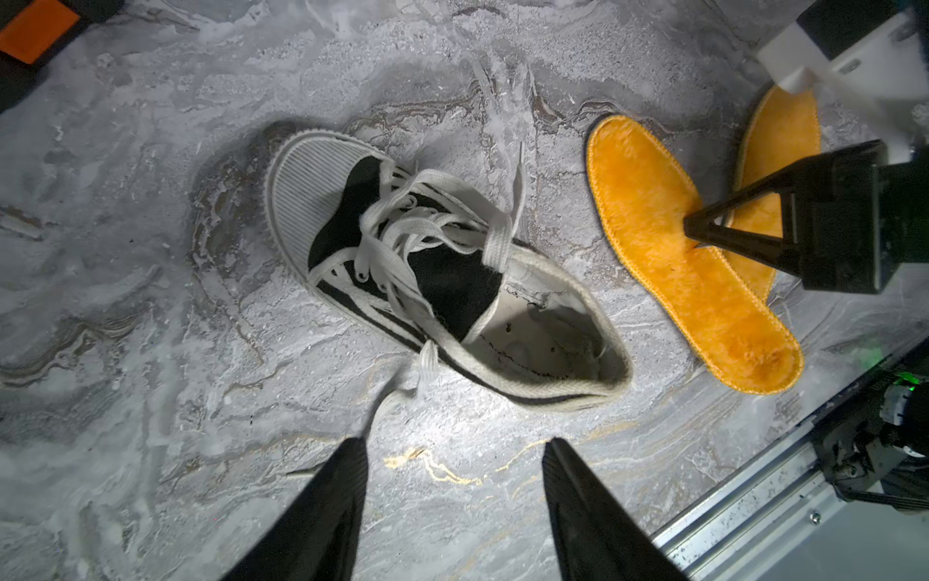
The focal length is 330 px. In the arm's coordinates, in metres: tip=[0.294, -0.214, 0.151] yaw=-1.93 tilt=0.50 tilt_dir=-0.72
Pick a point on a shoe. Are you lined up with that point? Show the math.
Shoe: pixel (401, 247)
Going straight down, the gripper lands at: (431, 383)
Error right in the image: about -0.014 m
Error up in the image: about 0.063 m
Image right, in the arm's axes = (cos(yaw), sin(yaw)) = (cos(-1.93), sin(-1.93)) = (-0.352, -0.936)
Image up, in the arm's axes = (-sin(yaw), cos(yaw)) = (0.936, -0.352)
Move = error right * image right + error up * image up = -0.014 * (-0.352, -0.936) + 0.063 * (0.936, -0.352) = (0.064, -0.009) m
Target = tip + move = (0.294, -0.214) + (0.064, -0.009) = (0.358, -0.223) m
Distance to move = sqrt(0.064^2 + (-0.009)^2) = 0.065 m
Lined up (within 0.02 m)? 0.065 >= 0.02, so no
